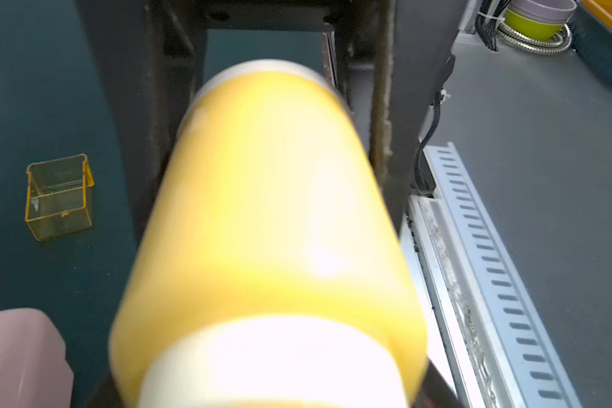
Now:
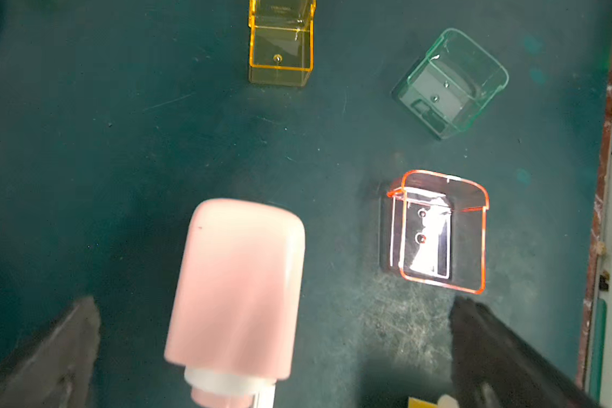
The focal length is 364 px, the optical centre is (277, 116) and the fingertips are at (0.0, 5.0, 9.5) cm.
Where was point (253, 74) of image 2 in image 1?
[35, 230]
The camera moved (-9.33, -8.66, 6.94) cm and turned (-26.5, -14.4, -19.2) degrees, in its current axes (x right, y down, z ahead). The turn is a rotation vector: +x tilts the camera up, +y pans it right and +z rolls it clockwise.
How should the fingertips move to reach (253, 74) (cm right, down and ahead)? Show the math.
Same point in image 1: (35, 230)
Lens distortion: small
With the camera's turn undone = (35, 230) rotated by (26.5, 14.4, 19.2) degrees = (154, -6)
Shift in x = 154 - 253 = -99 px
Pixels from centre = 154 - 277 = -123 px
Depth = (focal length * move right - pixels from centre * move ahead) / shift = (364 * (-9.33) - (-123) * 6.94) / (-99) = (-3396.12 - (-853.62)) / (-99) = -2542.5 / (-99) = 25.7 cm
Right of the camera ~ -1.6 cm
Down from the camera ~ -2.8 cm
From the fingertips = (right, down, depth) - fingertips = (-1.6, -2.8, 25.7) - (0.0, 5.0, 9.5) = (-1.6, -7.8, 16.2) cm
Between the fingers? no
